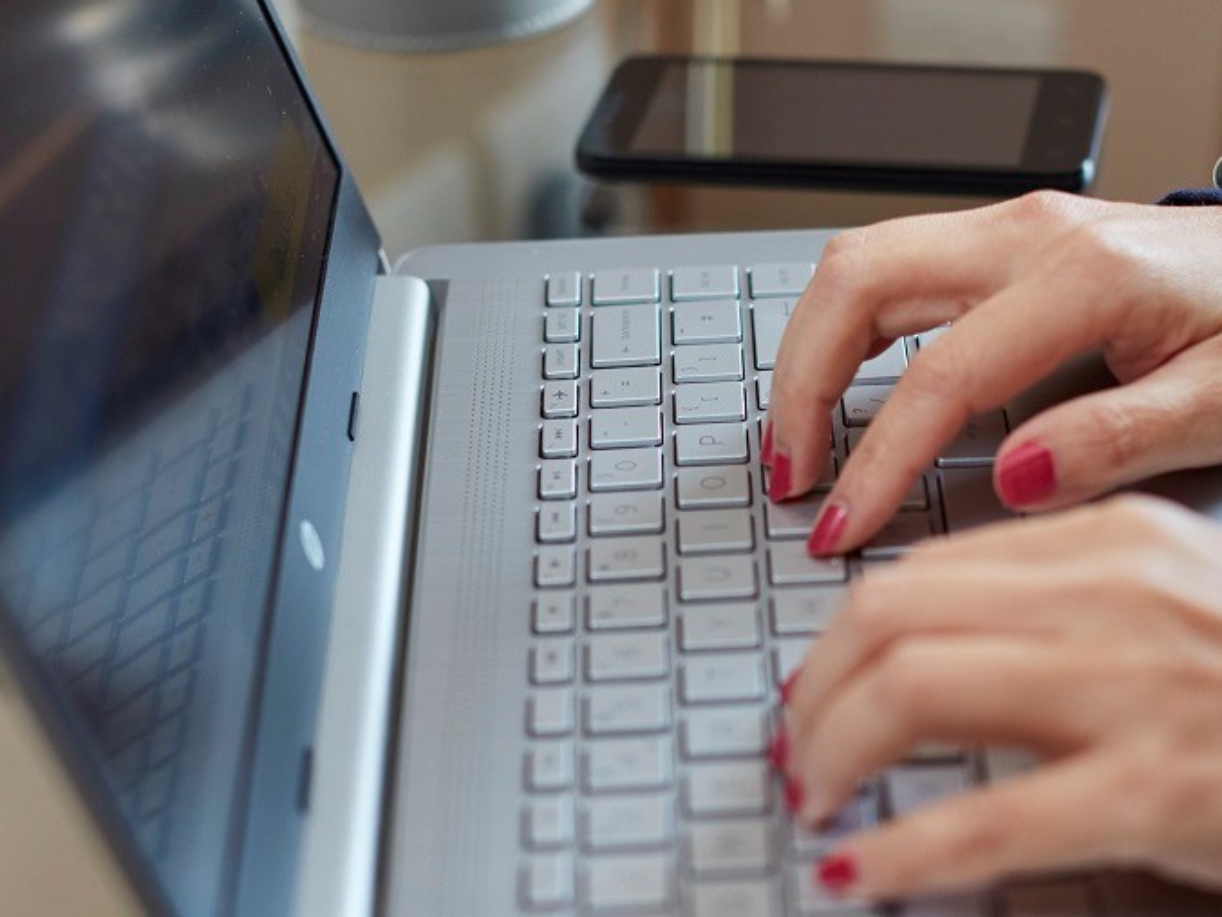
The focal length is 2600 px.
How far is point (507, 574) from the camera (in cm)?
50.3
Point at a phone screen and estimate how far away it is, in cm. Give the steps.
Location: (837, 113)
Edge pixels: (646, 113), (1031, 118)
Span in pixels = √((1031 - 646)² + (118 - 113)²) = 385 px
Physical span ≈ 10.0 cm
Distance from the camera = focal length · physical span / span in pixels = 2600 · 10.0 / 385 = 67.5 cm
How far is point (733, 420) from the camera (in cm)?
54.3
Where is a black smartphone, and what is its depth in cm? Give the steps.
Location: (845, 125)
Edge pixels: (588, 125), (1101, 129)
Span in pixels = √((1101 - 588)² + (129 - 125)²) = 513 px
Physical span ≈ 13.3 cm
Distance from the camera = focal length · physical span / span in pixels = 2600 · 13.3 / 513 = 67.4 cm
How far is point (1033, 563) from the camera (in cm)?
44.9
